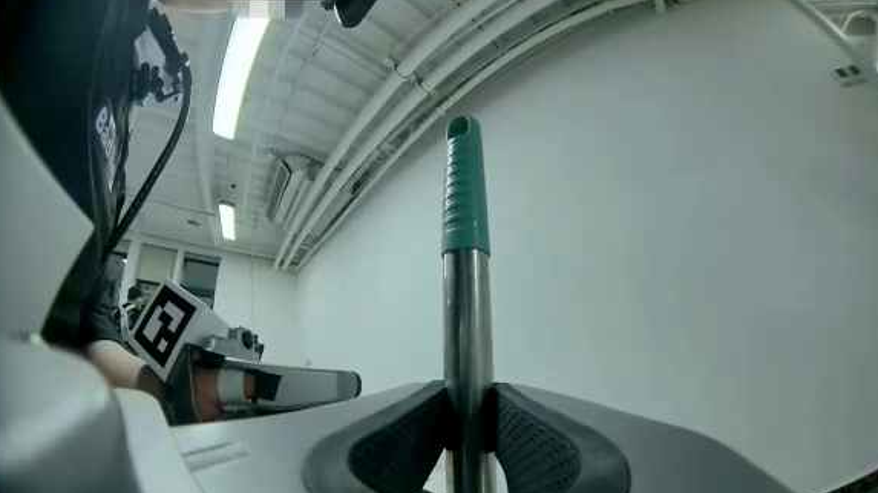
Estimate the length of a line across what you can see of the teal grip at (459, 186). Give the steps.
Physical span ≈ 2.0 cm
Edge pixels: (445, 186), (484, 186)
Apparent span = 484 - 445 = 39 px
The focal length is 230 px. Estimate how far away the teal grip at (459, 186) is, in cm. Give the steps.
Distance = focal length × physical span / apparent span = 230 × 2.0 / 39 = 11.8 cm
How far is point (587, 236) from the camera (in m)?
0.774
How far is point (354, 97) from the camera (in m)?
1.400
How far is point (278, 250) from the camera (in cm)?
317.8
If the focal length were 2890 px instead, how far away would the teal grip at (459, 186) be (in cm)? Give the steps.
Distance = focal length × physical span / apparent span = 2890 × 2.0 / 39 = 148.2 cm
